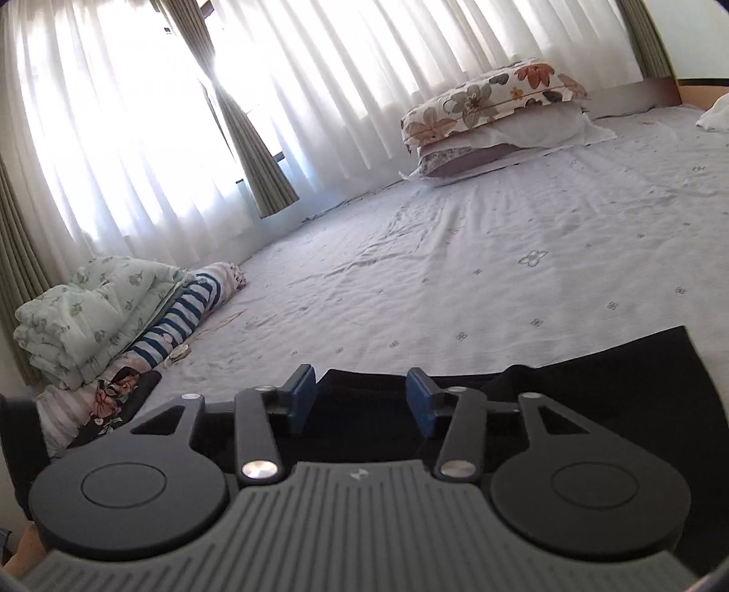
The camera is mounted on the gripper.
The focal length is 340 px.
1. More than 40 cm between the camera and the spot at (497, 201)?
Yes.
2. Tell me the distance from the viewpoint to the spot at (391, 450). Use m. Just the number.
0.250
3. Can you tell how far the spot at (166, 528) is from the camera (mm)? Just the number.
36
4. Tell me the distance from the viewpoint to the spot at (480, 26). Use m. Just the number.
1.171
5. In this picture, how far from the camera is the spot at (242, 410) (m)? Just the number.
0.078
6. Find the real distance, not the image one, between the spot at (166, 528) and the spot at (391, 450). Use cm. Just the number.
24.0
